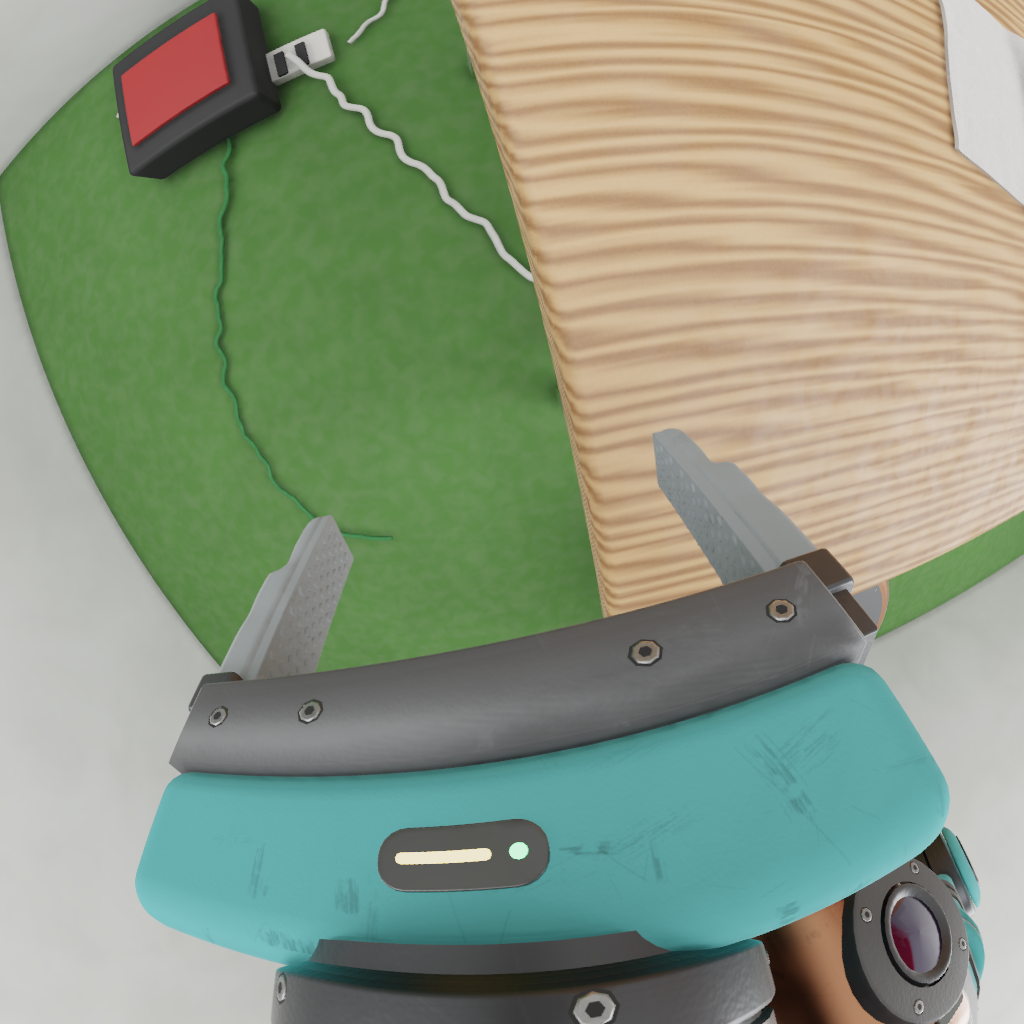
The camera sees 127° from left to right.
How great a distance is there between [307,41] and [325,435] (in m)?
0.959

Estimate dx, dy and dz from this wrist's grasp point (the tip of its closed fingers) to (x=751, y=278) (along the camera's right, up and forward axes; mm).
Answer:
(164, 150, 96)

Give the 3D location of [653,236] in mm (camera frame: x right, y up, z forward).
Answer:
(86, 167, 236)

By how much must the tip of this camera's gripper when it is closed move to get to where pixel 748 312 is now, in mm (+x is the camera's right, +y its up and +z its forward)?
(165, 129, 108)

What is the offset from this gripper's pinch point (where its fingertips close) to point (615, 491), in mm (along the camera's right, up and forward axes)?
(81, 10, 172)

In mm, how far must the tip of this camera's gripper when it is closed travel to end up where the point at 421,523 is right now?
1064

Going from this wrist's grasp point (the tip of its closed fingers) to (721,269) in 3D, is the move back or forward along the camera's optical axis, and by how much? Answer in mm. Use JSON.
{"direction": "forward", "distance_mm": 93}

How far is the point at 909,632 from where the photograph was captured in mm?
1598

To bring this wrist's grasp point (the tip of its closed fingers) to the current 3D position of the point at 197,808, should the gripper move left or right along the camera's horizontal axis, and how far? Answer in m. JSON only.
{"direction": "left", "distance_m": 0.040}

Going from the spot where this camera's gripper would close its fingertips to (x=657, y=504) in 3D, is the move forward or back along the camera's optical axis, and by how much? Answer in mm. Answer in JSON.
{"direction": "forward", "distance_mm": 180}

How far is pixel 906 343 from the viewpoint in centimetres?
26.7

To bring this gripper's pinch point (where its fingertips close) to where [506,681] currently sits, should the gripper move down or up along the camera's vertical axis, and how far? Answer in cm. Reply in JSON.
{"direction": "down", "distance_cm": 2.8}

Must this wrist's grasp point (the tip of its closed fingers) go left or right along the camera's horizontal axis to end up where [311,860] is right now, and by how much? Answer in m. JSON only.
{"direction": "left", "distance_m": 0.017}

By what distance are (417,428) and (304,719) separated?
1042mm

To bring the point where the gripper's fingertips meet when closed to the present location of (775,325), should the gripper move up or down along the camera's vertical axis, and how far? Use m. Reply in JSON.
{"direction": "up", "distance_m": 0.125}

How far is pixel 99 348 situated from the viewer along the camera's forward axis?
84.8cm

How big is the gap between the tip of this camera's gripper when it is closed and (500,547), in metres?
1.096

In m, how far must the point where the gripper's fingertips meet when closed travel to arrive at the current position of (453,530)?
1.067

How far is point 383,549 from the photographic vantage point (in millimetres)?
1226

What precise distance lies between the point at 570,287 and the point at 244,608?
1476mm
